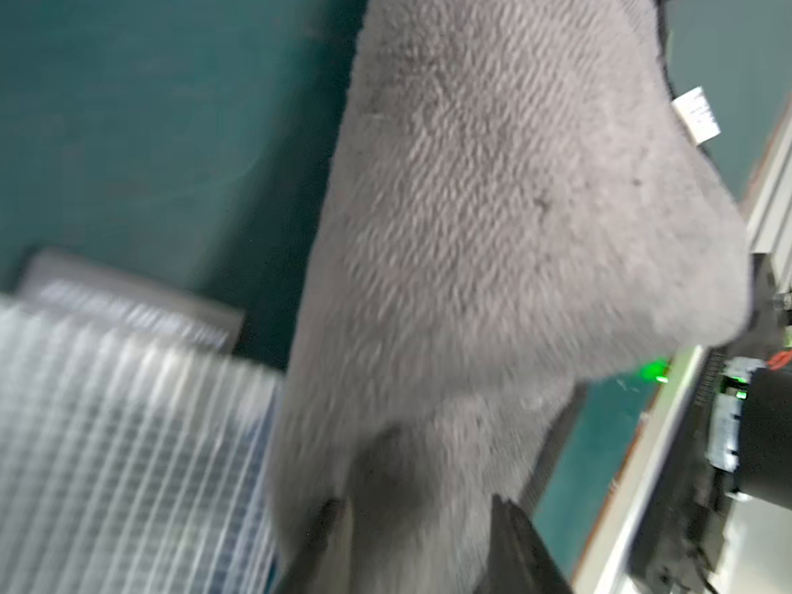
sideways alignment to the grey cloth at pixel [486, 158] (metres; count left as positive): -0.011
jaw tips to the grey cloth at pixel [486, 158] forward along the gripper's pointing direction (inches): 1.0
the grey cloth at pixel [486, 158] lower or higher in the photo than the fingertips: higher
